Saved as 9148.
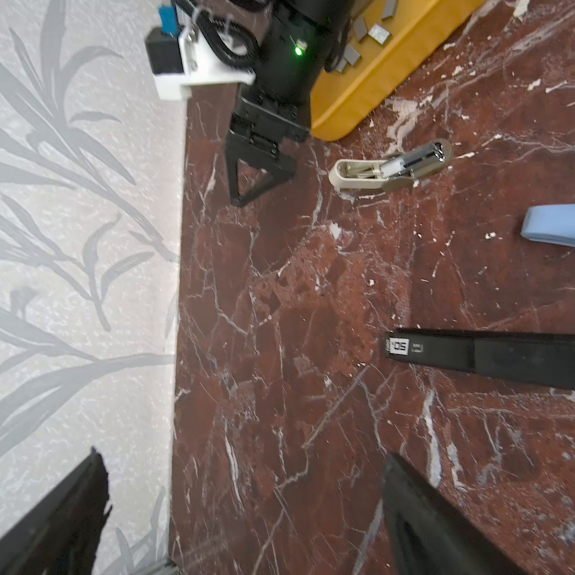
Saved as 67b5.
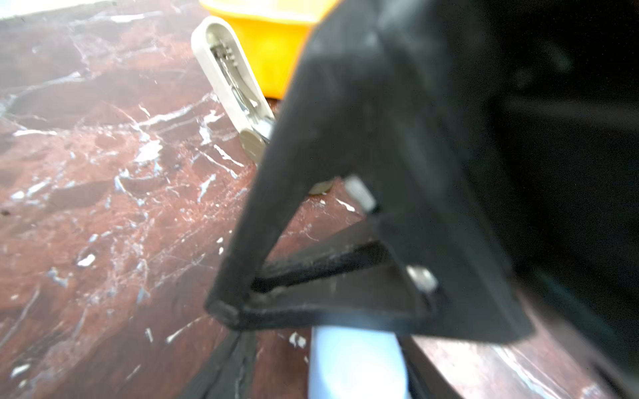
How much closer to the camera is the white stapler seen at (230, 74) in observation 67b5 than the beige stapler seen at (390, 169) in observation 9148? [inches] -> 7.8 inches.
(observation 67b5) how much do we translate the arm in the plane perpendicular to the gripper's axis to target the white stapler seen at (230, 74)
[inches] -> Left by 2.0 inches, then up by 3.5 inches.
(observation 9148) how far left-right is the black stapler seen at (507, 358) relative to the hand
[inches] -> Right by 7.3 inches.
